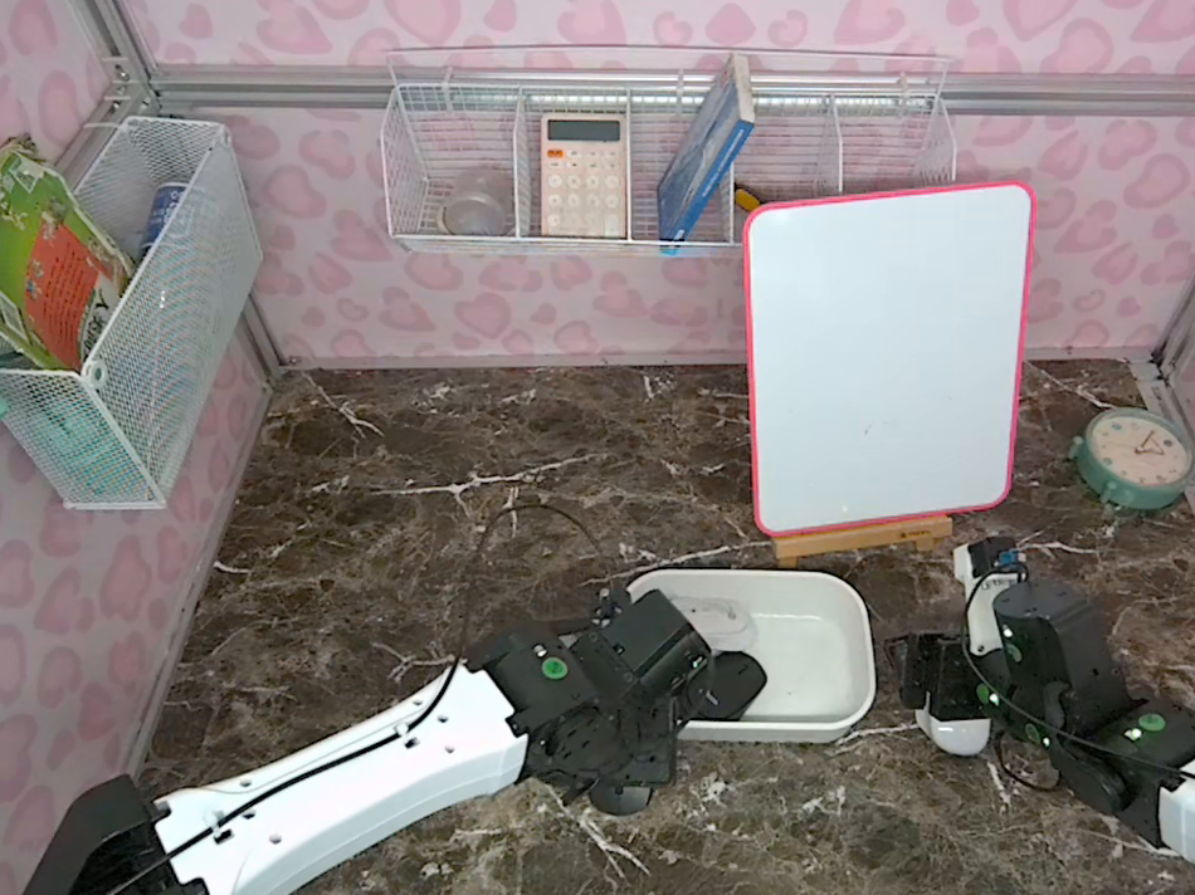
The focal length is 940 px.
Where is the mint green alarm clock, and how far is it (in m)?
(1130, 459), 1.090 m
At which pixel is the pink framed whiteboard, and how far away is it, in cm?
(887, 332), 90.6 cm
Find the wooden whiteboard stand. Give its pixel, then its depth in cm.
(898, 534), 99.8 cm
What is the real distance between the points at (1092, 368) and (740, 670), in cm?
65.0
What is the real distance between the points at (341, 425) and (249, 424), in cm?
15.1
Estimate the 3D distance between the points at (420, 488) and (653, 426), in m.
0.29
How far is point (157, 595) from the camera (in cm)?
102.3
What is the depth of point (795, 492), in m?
0.97
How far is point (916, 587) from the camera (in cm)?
101.9
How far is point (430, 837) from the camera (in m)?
0.85
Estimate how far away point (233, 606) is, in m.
1.01
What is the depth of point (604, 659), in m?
0.61
